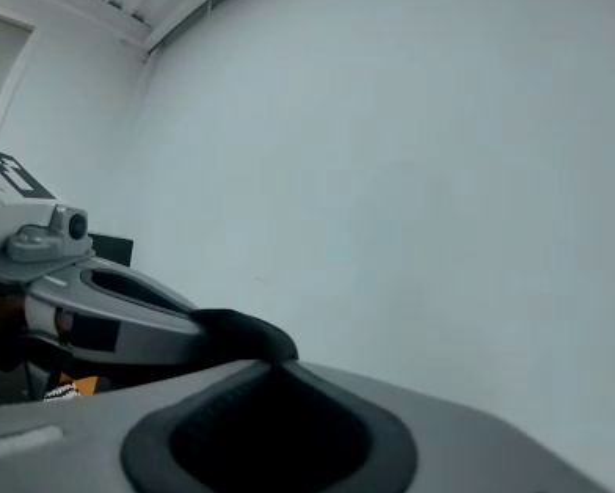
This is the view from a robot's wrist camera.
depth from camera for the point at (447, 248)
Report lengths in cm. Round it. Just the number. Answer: 48
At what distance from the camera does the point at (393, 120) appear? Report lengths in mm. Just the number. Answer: 568
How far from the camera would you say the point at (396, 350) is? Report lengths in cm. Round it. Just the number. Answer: 50
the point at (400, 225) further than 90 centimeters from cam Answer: no
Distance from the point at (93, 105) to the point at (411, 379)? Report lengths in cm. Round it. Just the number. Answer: 247
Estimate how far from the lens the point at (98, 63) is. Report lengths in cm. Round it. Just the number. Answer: 117
